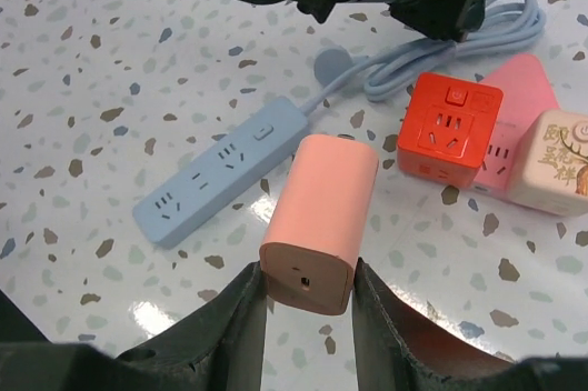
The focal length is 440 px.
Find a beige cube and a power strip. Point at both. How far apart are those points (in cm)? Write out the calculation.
Beige cube: pixel (569, 159), depth ≈ 27.8 cm
Power strip: pixel (268, 137), depth ≈ 38.6 cm
Gap across the image ≈ 20.7 cm
Depth gap = 38.6 - 27.8 = 10.8 cm
Distance = √(gap across the image² + depth gap²) = √(20.7² + 10.8²) = 23.3 cm
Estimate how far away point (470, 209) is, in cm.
36.7
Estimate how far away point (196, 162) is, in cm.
38.7
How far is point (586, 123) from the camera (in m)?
0.278
